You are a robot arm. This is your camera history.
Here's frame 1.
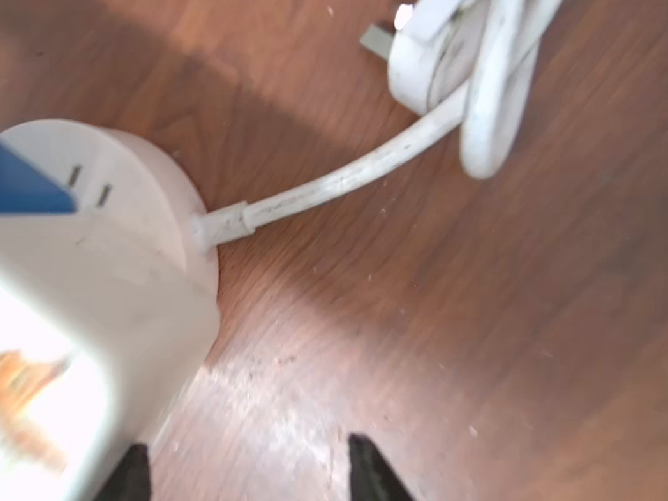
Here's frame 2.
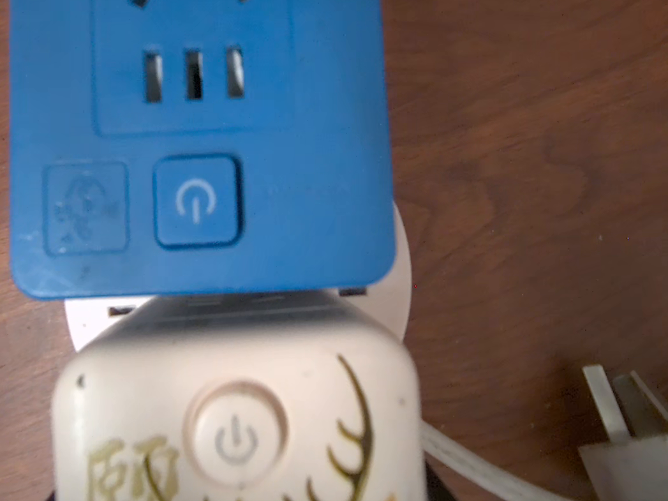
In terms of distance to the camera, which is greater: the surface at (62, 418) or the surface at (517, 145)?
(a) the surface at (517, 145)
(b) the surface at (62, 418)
a
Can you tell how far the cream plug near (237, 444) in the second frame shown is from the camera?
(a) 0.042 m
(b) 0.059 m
b
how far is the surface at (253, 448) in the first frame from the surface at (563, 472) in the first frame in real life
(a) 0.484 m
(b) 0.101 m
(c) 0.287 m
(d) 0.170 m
b
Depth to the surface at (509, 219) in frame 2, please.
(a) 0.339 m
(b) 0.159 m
b
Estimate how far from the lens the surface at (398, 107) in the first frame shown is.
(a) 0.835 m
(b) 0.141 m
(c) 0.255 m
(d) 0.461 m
b
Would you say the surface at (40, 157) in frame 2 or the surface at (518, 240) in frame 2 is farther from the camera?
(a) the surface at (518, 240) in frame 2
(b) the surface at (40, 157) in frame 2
a
